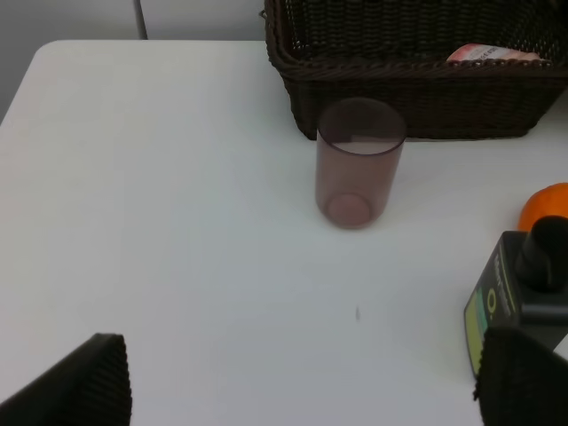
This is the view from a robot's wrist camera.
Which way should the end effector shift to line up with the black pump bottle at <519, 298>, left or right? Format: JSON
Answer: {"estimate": "right"}
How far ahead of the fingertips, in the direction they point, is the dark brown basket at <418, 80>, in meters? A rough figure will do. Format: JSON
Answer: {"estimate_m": 0.37}
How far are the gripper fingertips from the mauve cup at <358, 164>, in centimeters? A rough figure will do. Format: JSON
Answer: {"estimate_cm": 29}
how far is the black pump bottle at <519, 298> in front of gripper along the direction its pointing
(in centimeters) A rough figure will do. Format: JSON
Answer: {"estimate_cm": 16}
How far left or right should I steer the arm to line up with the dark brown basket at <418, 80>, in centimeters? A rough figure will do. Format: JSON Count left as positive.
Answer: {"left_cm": -11}
